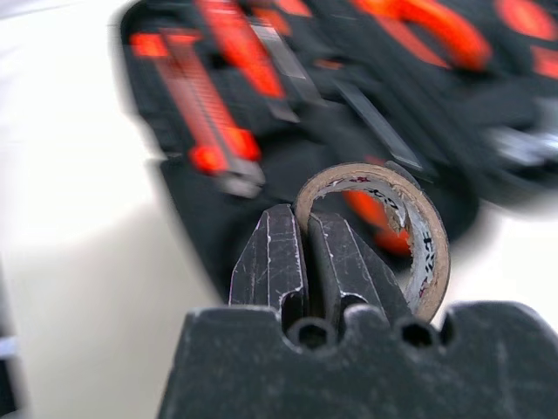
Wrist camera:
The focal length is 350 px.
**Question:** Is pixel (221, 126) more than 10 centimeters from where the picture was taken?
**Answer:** yep

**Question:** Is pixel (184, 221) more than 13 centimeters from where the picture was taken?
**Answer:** yep

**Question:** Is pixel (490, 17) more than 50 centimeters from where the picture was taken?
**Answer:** nope

